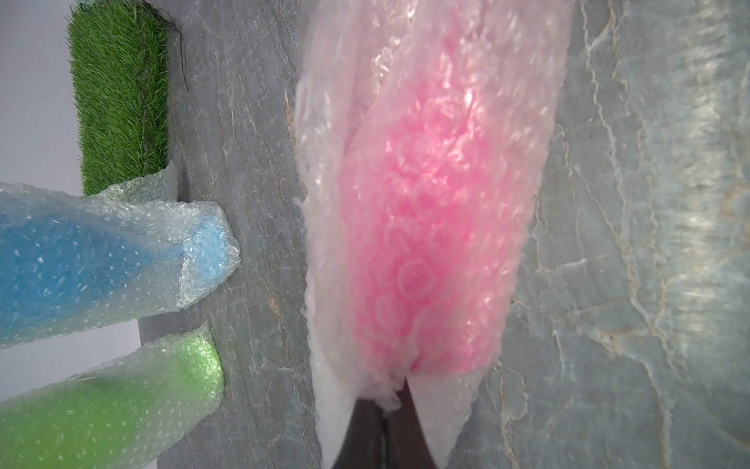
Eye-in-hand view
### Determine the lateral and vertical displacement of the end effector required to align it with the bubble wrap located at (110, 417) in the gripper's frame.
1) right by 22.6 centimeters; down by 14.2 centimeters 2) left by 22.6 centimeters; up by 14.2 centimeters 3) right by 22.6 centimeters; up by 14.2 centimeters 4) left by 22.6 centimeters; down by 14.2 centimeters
4

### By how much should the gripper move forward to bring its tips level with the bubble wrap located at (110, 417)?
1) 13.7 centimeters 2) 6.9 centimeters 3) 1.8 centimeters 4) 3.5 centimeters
2

